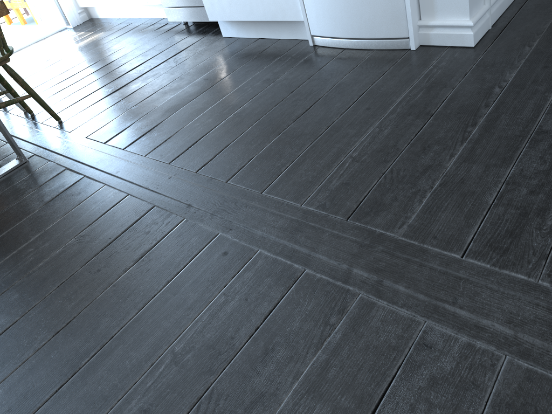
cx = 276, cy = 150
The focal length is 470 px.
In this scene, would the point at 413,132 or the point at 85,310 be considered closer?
the point at 85,310

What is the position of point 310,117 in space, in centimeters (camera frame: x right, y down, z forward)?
(14, -14, 198)

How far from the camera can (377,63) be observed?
223 centimetres

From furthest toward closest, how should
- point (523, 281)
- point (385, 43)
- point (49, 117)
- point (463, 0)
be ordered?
point (49, 117), point (385, 43), point (463, 0), point (523, 281)

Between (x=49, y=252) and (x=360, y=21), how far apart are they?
66.4 inches

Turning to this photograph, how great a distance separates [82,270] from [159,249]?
0.26 metres

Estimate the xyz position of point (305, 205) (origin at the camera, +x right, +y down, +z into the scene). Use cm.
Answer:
(9, 18, 152)

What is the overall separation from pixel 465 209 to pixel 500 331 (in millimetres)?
390

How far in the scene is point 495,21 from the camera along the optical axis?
226 centimetres

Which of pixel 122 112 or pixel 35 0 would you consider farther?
pixel 35 0

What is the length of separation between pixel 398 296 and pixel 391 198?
0.37 m

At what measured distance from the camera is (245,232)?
148 centimetres

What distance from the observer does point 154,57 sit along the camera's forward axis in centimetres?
321

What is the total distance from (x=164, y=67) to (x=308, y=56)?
3.24 feet

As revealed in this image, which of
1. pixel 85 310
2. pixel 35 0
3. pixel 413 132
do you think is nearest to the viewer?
pixel 85 310

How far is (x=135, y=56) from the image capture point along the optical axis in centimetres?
335

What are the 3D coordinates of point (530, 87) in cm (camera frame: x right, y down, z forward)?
(93, -23, 174)

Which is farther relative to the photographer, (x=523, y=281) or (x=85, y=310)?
(x=85, y=310)

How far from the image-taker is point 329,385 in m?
1.01

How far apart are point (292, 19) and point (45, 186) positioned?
4.95 feet

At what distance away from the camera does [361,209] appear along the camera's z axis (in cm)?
143

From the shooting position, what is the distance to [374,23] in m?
2.28

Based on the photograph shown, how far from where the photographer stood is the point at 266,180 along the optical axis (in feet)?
5.53
